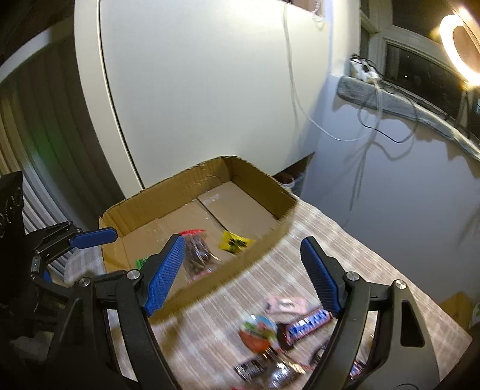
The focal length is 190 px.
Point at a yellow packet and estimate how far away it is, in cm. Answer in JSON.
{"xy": [235, 242], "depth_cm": 24.6}
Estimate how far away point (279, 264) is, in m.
0.236
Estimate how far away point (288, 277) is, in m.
0.220
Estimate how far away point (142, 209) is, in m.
0.269
